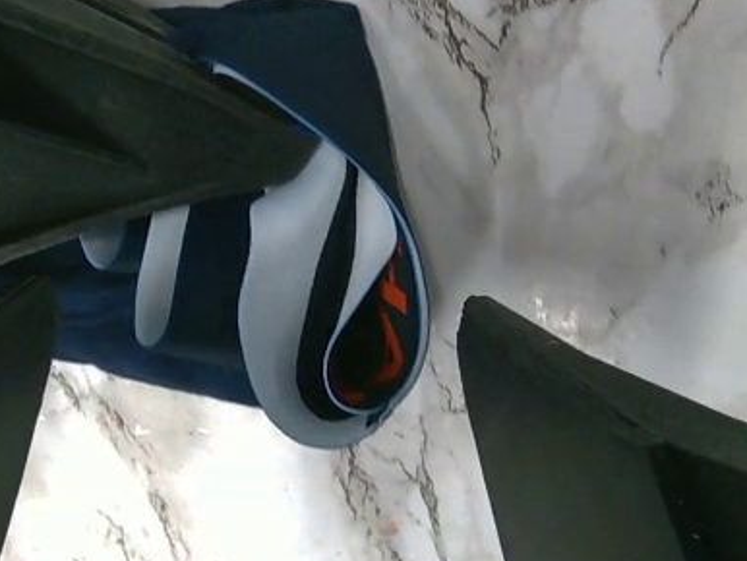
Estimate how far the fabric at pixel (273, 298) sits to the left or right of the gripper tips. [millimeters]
right 7

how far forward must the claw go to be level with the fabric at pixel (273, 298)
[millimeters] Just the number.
10

